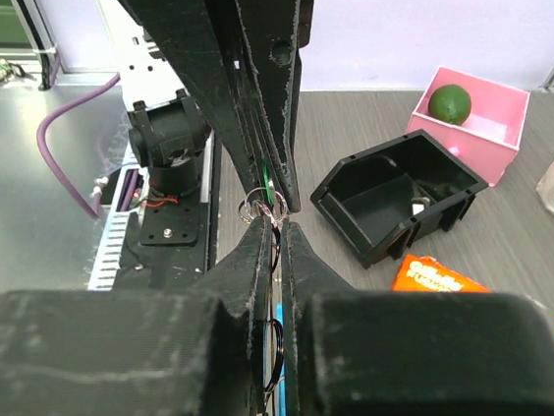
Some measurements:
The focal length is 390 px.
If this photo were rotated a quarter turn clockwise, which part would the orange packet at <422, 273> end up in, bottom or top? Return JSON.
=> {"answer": "bottom"}
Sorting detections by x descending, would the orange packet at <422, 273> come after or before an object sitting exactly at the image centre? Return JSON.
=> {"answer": "before"}
